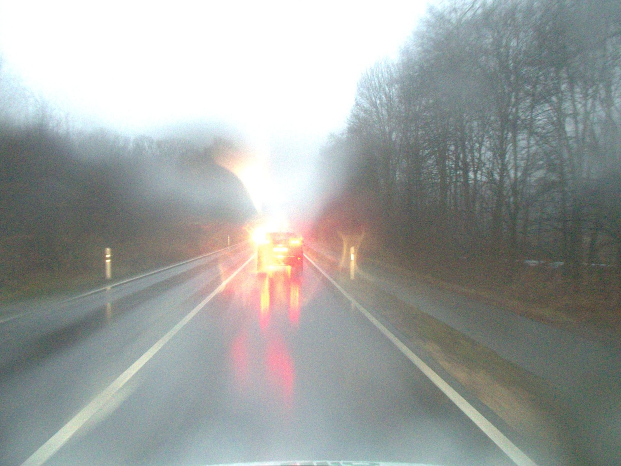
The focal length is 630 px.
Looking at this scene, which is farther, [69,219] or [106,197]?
[106,197]

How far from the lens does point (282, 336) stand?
73.8 feet

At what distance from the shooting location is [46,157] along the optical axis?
31837 mm

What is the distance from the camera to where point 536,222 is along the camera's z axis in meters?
23.4

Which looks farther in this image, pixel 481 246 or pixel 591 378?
pixel 481 246

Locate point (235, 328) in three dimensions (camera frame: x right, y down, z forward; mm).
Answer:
(-1177, 1427, 9776)

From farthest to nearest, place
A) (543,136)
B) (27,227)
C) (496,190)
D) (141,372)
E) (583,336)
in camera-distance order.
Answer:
(27,227) > (496,190) > (543,136) > (583,336) > (141,372)

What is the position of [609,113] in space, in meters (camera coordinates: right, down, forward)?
(10.41, -3.97, 22.03)

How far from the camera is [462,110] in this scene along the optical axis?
38.5 metres

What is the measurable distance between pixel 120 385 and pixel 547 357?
569 cm

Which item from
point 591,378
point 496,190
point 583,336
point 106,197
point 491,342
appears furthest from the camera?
point 106,197

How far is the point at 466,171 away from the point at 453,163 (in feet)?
2.66

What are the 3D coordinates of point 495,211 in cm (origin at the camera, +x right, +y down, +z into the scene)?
(980, -111, 3349)

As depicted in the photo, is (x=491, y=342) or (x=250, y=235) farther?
(x=250, y=235)

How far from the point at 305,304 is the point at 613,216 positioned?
34.2ft

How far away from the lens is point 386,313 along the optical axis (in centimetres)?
1232

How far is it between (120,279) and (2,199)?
557 inches

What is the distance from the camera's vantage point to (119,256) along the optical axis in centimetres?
2081

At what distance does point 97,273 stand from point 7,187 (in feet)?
41.5

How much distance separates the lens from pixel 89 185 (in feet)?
121

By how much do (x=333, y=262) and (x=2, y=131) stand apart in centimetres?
1702

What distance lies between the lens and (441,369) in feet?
23.3

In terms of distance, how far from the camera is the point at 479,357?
26.5 feet
